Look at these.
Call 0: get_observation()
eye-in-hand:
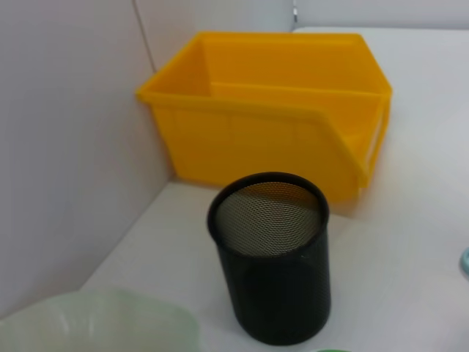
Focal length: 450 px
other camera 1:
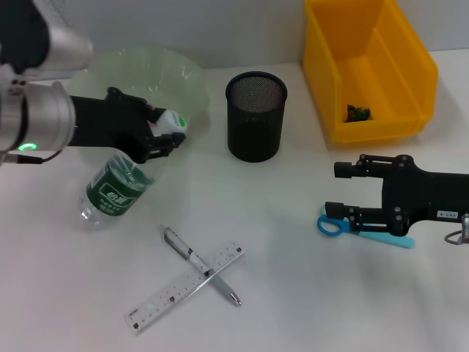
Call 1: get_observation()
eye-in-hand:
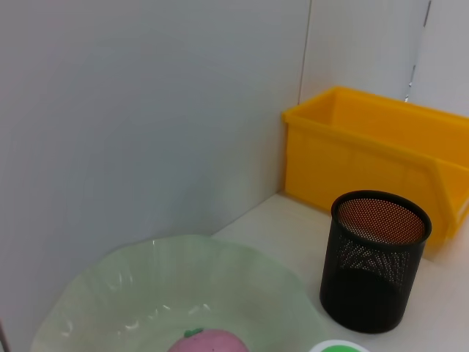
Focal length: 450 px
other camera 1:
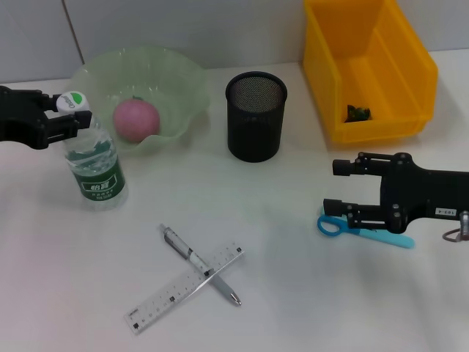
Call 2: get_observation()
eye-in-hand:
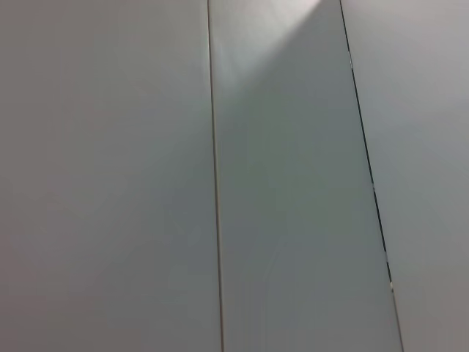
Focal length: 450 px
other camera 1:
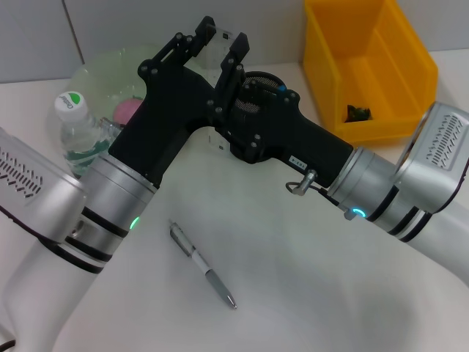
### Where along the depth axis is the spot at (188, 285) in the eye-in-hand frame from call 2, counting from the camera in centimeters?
Around 48.6 cm.

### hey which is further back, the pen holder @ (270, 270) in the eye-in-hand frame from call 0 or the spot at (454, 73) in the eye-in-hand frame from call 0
The spot at (454, 73) in the eye-in-hand frame from call 0 is the farther one.

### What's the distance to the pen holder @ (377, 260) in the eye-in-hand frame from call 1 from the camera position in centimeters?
36.6 cm or so.

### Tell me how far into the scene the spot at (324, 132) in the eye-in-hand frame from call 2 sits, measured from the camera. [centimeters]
That's 75.4 cm.

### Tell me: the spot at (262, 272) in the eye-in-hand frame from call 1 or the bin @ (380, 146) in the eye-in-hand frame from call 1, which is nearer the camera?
The spot at (262, 272) in the eye-in-hand frame from call 1 is closer to the camera.

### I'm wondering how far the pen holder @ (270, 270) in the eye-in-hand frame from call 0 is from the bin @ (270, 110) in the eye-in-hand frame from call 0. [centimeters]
My estimate is 15.1 cm.

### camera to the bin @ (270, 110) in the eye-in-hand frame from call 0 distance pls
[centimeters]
It's about 37.7 cm away.

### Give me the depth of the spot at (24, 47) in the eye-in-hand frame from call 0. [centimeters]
32.0 cm, roughly.

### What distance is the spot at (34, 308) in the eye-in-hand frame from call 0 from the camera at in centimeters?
About 33.0 cm.

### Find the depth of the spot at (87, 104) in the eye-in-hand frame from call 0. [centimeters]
I'd estimate 38.2 cm.

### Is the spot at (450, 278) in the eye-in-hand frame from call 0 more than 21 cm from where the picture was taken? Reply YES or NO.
YES

